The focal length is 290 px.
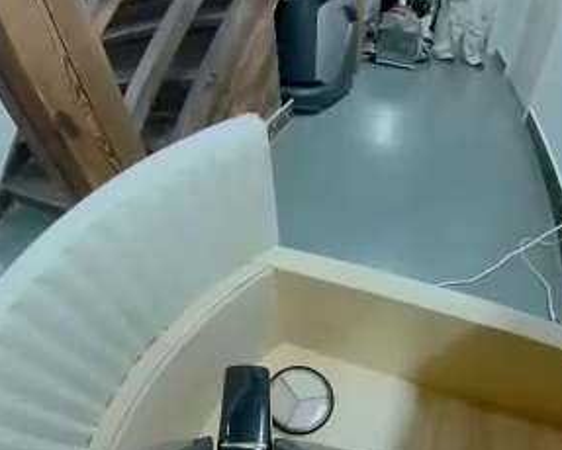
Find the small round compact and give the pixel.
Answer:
[298,400]

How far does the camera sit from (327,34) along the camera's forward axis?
1.49 m

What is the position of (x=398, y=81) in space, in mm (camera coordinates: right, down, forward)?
(747, -935, 1848)

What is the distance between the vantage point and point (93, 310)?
3.90 inches

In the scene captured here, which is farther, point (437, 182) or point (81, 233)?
point (437, 182)

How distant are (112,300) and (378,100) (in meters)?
1.82

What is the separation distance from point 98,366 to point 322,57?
1738 millimetres

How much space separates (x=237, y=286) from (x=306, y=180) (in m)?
1.07

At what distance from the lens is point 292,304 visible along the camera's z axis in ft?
0.64

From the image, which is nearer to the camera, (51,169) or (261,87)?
(51,169)

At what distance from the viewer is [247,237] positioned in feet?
0.54

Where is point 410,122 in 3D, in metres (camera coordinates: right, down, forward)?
(0.655, -0.539, 1.494)

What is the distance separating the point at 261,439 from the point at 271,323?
4.65 inches

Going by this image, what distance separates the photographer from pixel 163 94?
3.347ft

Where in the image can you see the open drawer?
(482, 390)

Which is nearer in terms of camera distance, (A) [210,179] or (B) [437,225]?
(A) [210,179]

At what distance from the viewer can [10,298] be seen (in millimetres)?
69

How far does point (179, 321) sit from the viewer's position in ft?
0.47

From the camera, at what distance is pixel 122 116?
0.54m
